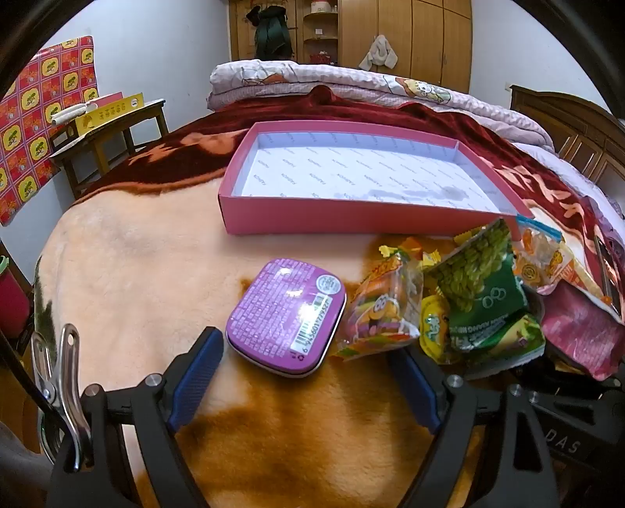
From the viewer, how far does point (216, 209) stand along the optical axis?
7.35 inches

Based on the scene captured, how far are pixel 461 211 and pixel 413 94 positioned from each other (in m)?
1.04

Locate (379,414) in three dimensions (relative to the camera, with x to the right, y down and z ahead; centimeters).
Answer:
(3.4, 6.5, 8.8)

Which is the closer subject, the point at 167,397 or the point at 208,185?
the point at 167,397

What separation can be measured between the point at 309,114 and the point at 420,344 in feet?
1.70

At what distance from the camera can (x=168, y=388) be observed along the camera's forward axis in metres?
0.07

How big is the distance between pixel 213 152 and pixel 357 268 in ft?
0.78

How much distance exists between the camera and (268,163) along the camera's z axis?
234 millimetres

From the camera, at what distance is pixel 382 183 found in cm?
20.9

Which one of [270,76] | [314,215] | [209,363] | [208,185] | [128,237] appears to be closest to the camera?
[209,363]

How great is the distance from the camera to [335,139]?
0.869 ft

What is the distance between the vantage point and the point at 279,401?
9.3 cm

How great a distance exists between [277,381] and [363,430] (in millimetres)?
45

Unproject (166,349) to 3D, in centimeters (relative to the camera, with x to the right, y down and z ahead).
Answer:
(-7.2, 4.4, 10.7)

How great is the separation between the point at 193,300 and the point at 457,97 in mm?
1302

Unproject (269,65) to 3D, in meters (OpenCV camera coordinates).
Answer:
(-0.145, -0.892, 0.772)

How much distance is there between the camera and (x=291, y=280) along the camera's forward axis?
0.390 ft

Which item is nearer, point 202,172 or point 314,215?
point 314,215

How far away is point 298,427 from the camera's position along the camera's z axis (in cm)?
8.5

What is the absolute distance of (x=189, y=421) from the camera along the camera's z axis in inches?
2.65

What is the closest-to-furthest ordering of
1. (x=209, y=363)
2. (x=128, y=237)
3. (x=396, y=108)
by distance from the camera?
(x=209, y=363) < (x=128, y=237) < (x=396, y=108)

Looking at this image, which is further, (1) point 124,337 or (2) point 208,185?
(2) point 208,185

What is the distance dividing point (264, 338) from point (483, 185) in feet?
0.97
